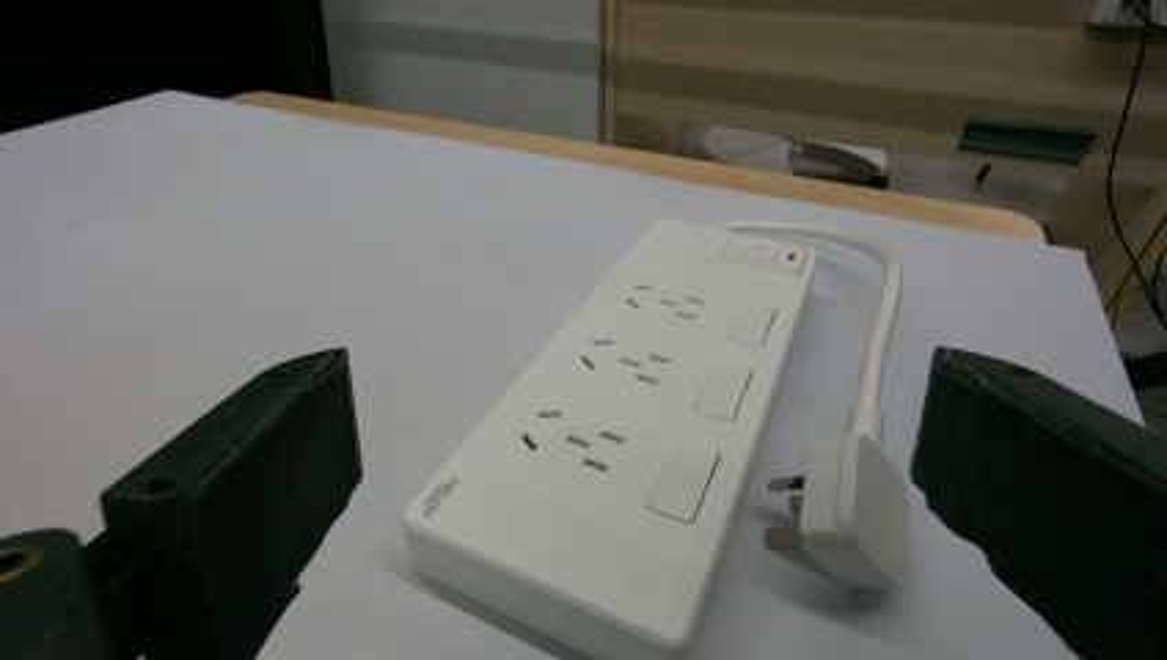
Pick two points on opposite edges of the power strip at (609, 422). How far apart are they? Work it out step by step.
True size ≈ 8.4 cm
Edge pixels: (510, 389), (751, 469)
Size in the image = √((751 - 510)² + (469 - 389)²) = 254 px
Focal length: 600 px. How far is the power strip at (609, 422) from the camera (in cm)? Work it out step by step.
Distance from the camera = focal length × true size / size in the image = 600 × 8.4 / 254 = 19.8 cm
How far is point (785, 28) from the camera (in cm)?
127.0
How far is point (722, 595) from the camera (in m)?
0.175
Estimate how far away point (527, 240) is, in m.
0.352
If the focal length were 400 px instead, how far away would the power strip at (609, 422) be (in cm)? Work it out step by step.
Distance from the camera = focal length × true size / size in the image = 400 × 8.4 / 254 = 13.2 cm
